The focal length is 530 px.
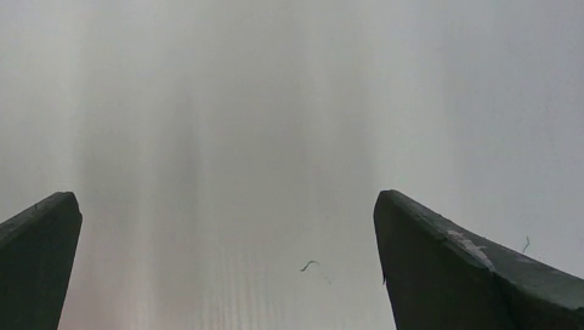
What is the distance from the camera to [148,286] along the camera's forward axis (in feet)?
0.811

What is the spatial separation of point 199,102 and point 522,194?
201 millimetres

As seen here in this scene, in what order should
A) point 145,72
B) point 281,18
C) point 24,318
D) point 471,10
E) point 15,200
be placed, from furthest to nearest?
point 471,10
point 281,18
point 145,72
point 15,200
point 24,318

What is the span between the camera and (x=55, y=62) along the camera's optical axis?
246 millimetres

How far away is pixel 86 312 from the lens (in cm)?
23.6

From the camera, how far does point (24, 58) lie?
0.241 m

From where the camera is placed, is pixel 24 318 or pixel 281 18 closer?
pixel 24 318

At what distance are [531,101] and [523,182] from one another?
0.053 metres

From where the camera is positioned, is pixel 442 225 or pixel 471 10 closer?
pixel 442 225

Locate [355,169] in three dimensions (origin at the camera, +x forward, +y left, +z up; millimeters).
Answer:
(295, -33, -2)

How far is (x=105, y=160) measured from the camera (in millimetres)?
248

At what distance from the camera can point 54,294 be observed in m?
0.122

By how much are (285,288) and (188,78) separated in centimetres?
11.9

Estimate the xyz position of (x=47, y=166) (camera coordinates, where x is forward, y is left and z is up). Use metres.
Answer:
(0.238, 0.116, -0.001)

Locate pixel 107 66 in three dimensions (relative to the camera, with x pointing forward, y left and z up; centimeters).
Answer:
(25.5, 9.4, 5.0)

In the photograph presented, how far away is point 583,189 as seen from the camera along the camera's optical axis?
347mm

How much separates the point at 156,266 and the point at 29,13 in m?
0.140

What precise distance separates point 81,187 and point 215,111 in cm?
7.8

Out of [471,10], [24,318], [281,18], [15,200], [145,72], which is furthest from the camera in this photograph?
[471,10]

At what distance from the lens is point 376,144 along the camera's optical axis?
0.990ft

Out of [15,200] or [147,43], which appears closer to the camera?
[15,200]

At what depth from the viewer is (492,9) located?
1.134 ft

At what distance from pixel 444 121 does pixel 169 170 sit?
16.5 cm
